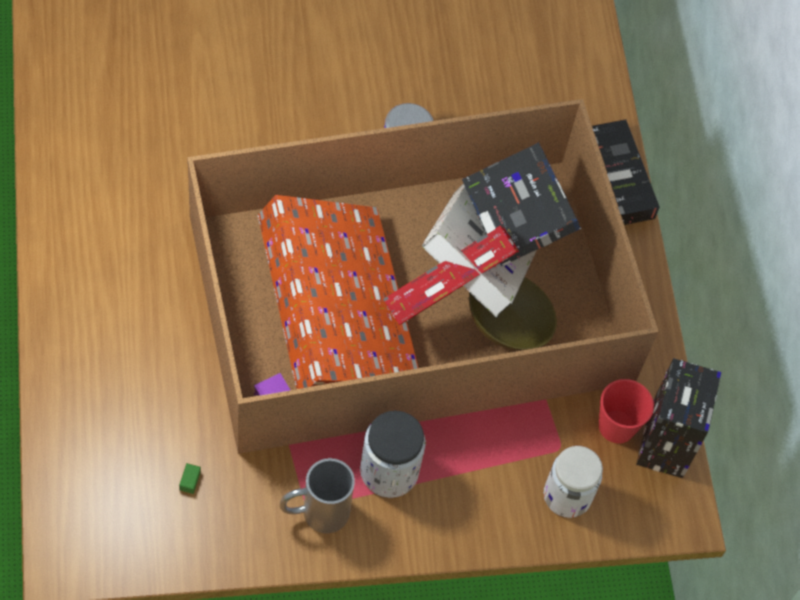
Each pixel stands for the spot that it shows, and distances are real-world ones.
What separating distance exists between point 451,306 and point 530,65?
0.47m

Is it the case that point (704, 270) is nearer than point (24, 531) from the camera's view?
No

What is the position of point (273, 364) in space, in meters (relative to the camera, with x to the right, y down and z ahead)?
(-0.186, 0.095, 2.725)

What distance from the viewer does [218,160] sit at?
8.854 feet

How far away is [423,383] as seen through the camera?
258.6cm

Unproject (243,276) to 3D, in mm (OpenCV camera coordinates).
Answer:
(-235, -35, 2790)

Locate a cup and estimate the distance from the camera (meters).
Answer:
(624, 410), 2.728 meters

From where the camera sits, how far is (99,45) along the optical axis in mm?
2970

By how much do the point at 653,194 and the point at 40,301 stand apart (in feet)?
3.12

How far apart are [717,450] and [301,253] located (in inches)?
36.47

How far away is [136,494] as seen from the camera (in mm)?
2615

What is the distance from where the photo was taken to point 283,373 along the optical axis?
271.9 cm

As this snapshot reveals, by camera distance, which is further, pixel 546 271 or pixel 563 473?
pixel 546 271

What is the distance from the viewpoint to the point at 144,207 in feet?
9.30

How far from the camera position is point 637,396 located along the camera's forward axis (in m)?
2.69

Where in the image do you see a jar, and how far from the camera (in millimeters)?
(573, 481), 2562 millimeters

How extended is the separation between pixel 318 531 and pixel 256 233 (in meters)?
0.49

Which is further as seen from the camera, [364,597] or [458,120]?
[364,597]

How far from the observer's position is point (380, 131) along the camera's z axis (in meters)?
2.73
